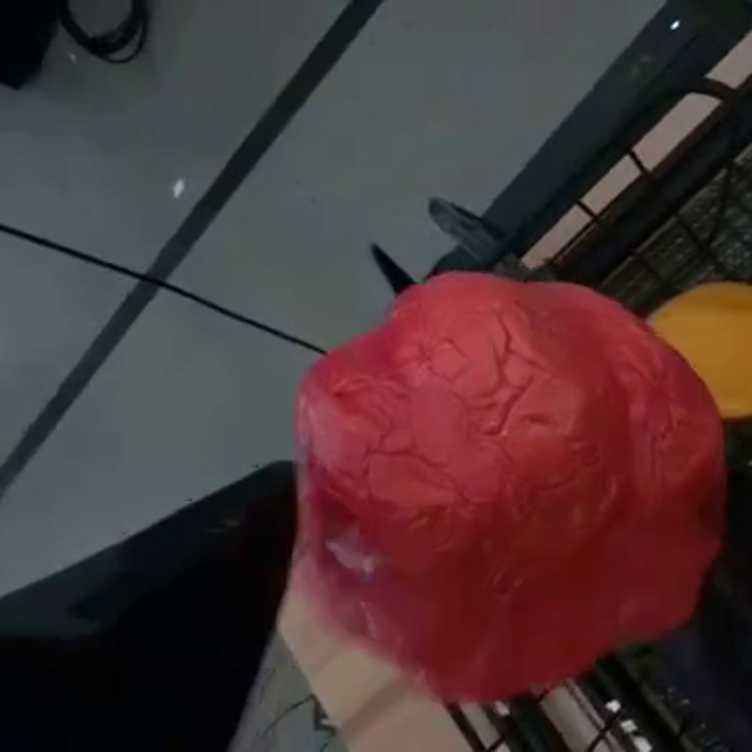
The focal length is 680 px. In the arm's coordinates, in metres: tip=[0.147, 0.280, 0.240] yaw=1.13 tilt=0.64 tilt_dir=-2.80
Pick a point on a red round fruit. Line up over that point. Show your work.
Red round fruit: pixel (510, 481)
Going straight down, the gripper lands at: (526, 500)
Offset right in the picture ≈ 0.004 m
Offset up in the picture ≈ 0.004 m
Picture right, in the arm's axes = (cos(yaw), sin(yaw)) = (cos(1.13), sin(1.13)) = (0.427, 0.904)
Picture up, in the arm's axes = (-sin(yaw), cos(yaw)) = (-0.904, 0.427)
Move = offset right · picture right + offset up · picture up = 0.004 · (0.427, 0.904) + 0.004 · (-0.904, 0.427) = (-0.002, 0.005) m
Goal = tip + move = (0.147, 0.280) + (-0.002, 0.005) = (0.145, 0.285) m
Distance to move = √((-0.002)² + 0.005²) = 0.005 m
Already lined up (within 0.02 m)? 0.005 < 0.02, so yes
